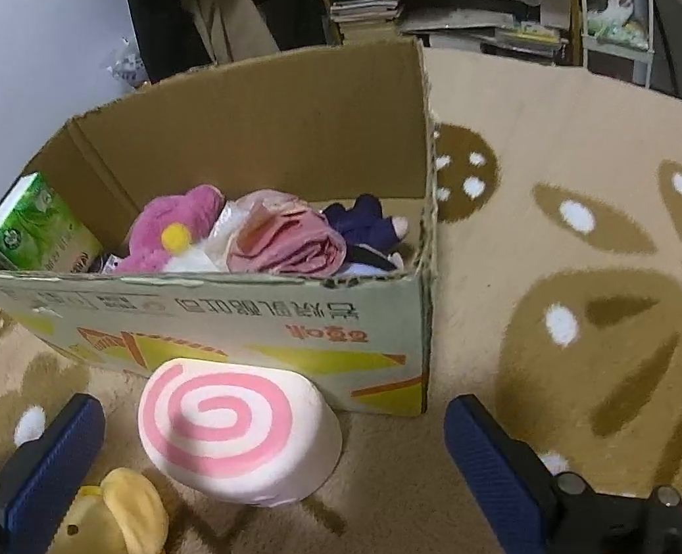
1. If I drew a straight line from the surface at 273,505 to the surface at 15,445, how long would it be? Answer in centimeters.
Somewhere around 20.0 cm.
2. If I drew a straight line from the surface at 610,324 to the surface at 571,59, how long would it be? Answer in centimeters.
Somewhere around 99.2 cm.
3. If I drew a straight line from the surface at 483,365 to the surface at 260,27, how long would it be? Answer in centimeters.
Somewhere around 113.6 cm.
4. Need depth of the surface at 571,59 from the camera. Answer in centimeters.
Its depth is about 82.6 cm.
